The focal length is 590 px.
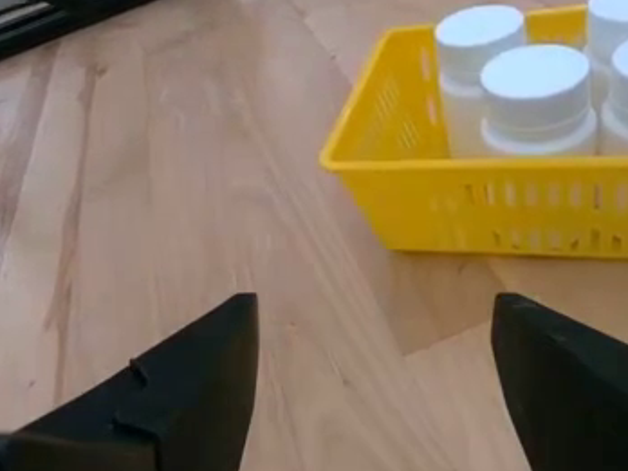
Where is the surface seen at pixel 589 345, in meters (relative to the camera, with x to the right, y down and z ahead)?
(0.038, 0.015, 0.081)

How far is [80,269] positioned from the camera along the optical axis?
12.51 inches

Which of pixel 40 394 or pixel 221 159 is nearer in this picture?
pixel 40 394

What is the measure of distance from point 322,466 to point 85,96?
15.96 inches

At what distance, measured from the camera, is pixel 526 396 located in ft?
0.300

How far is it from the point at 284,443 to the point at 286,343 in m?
0.043

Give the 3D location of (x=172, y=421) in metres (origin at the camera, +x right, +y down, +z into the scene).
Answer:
(-0.015, 0.020, 0.063)

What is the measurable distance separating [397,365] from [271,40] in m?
0.331

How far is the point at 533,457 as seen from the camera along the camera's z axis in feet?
0.298

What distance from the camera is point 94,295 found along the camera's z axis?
0.298 metres

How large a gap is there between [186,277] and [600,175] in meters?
0.189

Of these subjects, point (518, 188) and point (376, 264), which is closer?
point (518, 188)

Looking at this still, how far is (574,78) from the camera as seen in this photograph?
0.189 m

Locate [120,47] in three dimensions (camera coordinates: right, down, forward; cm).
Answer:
(-19.0, -18.3, 56.3)

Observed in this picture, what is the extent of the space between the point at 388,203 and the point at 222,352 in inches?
6.18

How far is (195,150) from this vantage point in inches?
14.75

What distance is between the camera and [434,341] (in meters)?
0.221

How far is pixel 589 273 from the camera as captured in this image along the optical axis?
22.2cm

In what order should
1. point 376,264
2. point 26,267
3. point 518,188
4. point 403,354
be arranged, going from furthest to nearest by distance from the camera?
point 26,267 → point 376,264 → point 403,354 → point 518,188

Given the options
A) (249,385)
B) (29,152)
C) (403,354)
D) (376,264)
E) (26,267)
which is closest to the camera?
(249,385)

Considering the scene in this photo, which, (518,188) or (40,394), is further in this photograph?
(40,394)

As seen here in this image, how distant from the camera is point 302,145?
344 mm
